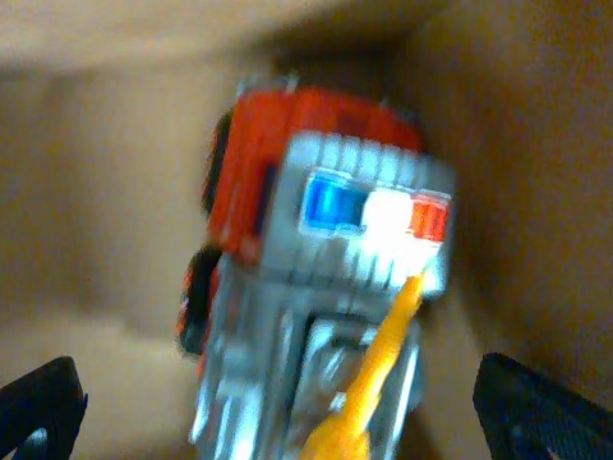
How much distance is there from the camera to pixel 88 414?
13.8cm

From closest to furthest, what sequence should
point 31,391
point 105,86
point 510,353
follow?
1. point 31,391
2. point 510,353
3. point 105,86

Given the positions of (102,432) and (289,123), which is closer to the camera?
(289,123)

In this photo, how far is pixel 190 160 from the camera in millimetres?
138

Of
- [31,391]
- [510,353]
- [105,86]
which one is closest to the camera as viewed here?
[31,391]

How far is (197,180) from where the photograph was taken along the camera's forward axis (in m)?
0.14

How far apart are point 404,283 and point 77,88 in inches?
4.54

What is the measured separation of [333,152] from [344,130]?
18 millimetres

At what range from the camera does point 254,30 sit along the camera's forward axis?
117mm

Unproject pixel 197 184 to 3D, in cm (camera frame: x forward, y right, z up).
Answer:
(13.9, -3.7, 1.5)

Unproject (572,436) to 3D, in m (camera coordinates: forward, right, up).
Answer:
(0.068, 0.042, -0.033)

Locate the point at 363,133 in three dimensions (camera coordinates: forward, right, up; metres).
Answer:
(0.096, 0.013, 0.022)

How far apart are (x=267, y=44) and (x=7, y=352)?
0.13m

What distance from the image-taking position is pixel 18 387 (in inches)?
2.89

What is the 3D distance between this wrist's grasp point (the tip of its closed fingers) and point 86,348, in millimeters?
80

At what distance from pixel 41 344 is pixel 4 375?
0.01 metres

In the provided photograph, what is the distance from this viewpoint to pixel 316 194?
77 millimetres

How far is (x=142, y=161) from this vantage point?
134 mm

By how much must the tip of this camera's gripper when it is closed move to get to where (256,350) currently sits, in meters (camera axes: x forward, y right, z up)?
(-0.017, -0.003, 0.011)

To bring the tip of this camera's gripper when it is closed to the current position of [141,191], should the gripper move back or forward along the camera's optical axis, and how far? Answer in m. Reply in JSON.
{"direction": "forward", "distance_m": 0.040}

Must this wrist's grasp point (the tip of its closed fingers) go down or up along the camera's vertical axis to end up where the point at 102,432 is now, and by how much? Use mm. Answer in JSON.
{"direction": "down", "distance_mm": 37}

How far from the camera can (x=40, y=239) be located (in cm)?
12.9

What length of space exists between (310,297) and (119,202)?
0.09 metres

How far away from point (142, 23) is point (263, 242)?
0.07 metres

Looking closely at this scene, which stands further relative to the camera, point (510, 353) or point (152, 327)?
point (152, 327)

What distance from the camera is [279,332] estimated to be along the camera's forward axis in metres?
0.08

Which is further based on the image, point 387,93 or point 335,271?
point 387,93
